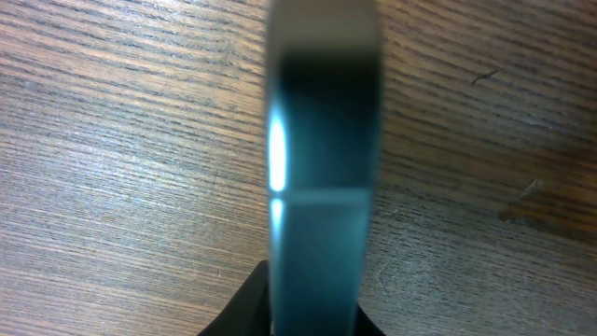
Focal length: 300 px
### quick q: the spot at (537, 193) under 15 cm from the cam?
yes

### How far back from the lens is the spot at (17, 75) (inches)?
roughly 3.5 in

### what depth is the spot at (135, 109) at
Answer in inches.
roughly 3.7 in

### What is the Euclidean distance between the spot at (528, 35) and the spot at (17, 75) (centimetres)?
roughly 14.6 cm

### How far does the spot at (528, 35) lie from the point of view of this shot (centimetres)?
roughly 7.9 cm

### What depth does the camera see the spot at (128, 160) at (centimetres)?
roughly 10.1 cm

